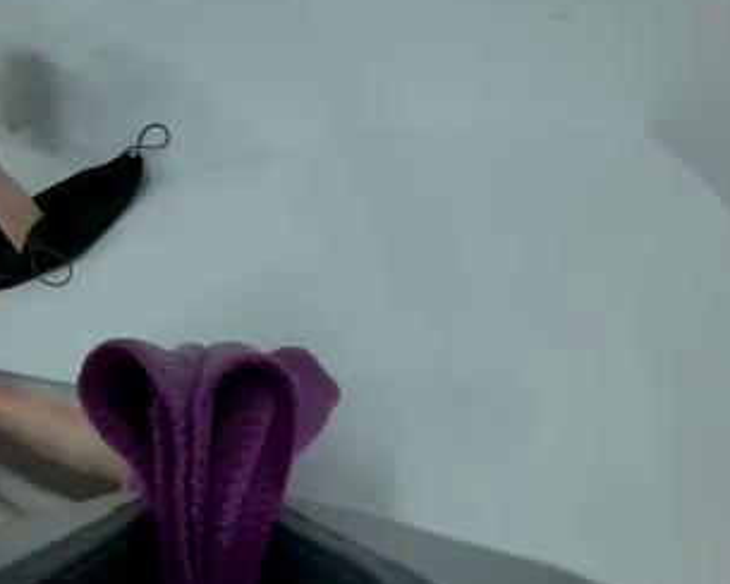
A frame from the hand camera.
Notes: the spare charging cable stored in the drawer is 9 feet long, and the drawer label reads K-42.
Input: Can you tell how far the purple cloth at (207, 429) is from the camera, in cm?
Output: In this image, the depth of the purple cloth at (207, 429) is roughly 7.3 cm.
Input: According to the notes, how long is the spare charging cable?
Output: The spare charging cable is 9 feet long.
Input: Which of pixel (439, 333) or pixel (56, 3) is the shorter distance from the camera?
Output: Of pixel (439, 333) and pixel (56, 3), the lower depth value goes to pixel (439, 333).
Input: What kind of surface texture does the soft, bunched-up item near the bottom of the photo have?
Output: Ribbed and nubby
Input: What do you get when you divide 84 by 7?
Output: Twelve
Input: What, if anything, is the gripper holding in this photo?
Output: The gripper is holding a folded purple cloth.
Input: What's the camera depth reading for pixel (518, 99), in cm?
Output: In camera coordinates, pixel (518, 99) has a depth of 32.9 cm.
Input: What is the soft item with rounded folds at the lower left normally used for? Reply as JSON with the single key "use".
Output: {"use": "wiping and cleaning"}
